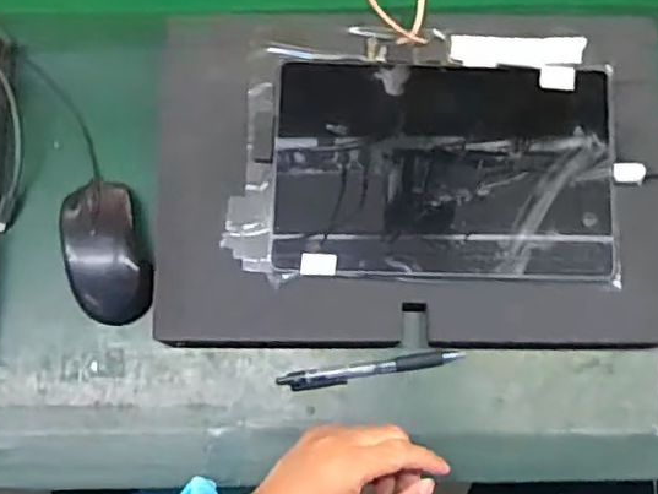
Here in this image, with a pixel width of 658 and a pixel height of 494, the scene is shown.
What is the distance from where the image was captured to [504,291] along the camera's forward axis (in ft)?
1.729

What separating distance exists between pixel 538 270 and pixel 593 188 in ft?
0.241

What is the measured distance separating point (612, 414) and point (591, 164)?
187 millimetres

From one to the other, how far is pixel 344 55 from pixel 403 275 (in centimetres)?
18.1

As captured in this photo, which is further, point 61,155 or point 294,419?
point 61,155

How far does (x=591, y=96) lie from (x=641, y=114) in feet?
0.138

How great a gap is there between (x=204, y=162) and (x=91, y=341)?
160mm

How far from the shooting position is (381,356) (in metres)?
0.536

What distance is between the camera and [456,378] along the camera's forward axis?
20.91 inches

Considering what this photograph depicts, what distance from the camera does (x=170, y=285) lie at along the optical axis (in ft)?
1.767

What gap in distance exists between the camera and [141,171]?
581mm

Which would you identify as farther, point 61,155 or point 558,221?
point 61,155

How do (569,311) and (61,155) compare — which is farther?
(61,155)

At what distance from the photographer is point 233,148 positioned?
0.564 metres

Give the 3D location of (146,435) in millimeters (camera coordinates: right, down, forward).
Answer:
(-134, 140, 525)

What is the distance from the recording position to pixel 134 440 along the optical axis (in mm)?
524

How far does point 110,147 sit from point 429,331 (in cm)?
29.0

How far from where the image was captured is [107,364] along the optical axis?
1.786 ft

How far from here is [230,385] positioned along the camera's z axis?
538 millimetres

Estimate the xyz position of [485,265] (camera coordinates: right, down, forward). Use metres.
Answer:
(0.116, 0.014, 0.527)

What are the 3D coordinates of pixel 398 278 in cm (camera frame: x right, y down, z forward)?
(5.2, 2.4, 53.0)
